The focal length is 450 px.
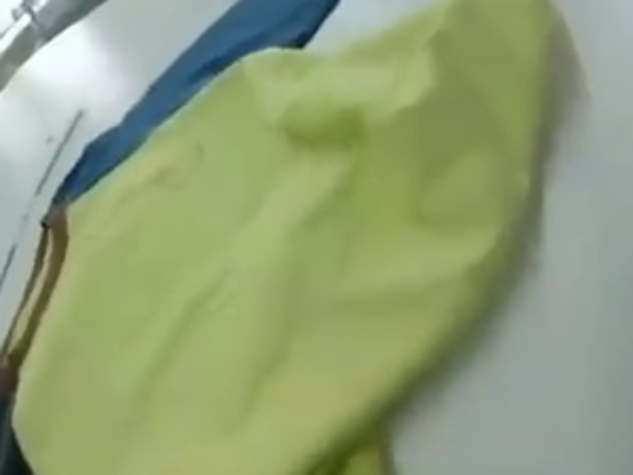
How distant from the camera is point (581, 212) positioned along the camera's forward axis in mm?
147

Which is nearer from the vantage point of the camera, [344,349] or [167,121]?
[344,349]

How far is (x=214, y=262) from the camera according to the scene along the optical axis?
19.9 cm

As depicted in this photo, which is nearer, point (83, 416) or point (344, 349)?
point (344, 349)

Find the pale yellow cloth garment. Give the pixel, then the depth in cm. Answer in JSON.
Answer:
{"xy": [290, 277], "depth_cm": 17.5}

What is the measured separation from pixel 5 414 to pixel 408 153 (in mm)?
269

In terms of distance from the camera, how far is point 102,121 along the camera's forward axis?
1.198 feet

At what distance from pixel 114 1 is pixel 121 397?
789mm

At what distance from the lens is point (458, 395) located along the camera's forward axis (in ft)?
0.432

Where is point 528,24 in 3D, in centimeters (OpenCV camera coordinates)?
(10.0, -11.1, 18.5)

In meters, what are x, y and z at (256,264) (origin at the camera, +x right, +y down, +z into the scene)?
(-0.026, 0.011, 0.188)

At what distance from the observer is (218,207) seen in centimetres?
21.7

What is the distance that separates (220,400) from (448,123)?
134mm

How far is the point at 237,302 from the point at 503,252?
10.6cm

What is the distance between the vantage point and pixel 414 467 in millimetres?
125

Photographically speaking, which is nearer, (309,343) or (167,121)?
(309,343)

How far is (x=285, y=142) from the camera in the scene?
0.730ft

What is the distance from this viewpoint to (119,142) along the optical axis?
0.306 meters
